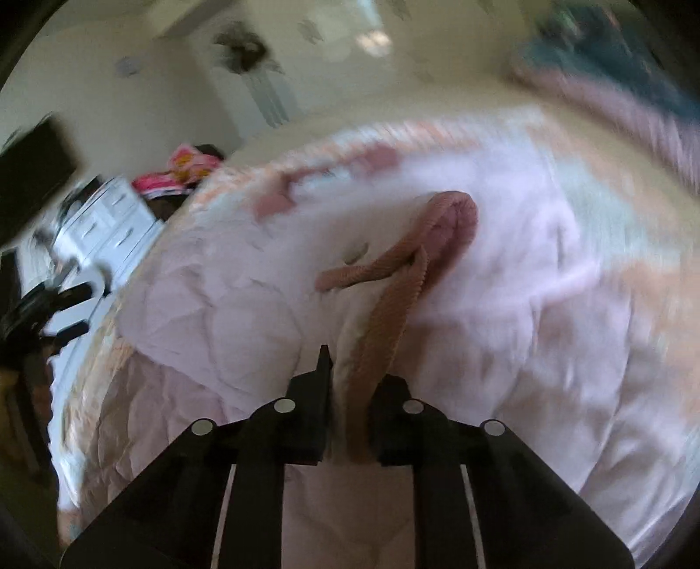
Input: Compared with the spot at pixel (401, 411), is the spot at pixel (248, 82) closer to the camera? (yes/no)
Output: no
Input: The spot at pixel (260, 160) is how far from the spot at pixel (401, 411)? (in cm) No need to be exact.
Output: 89 cm
Input: Checking: how far is the spot at pixel (218, 122) from my camera right now? (in cm) No need to be exact.
Output: 245 cm
Input: Has the spot at pixel (260, 160) got more than 140 cm of space between it and the camera? (yes/no)
Output: no
